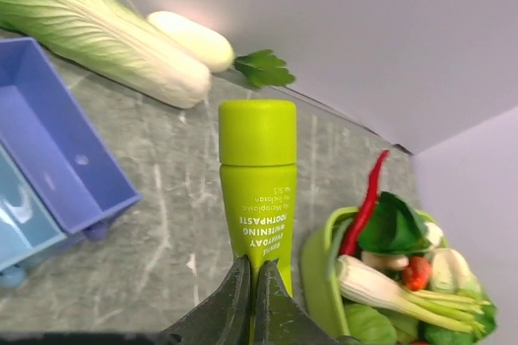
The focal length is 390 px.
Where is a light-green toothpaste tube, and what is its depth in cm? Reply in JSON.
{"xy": [257, 127], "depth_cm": 12.8}
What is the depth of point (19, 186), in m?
0.298
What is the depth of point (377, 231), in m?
0.562
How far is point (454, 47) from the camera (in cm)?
63.1
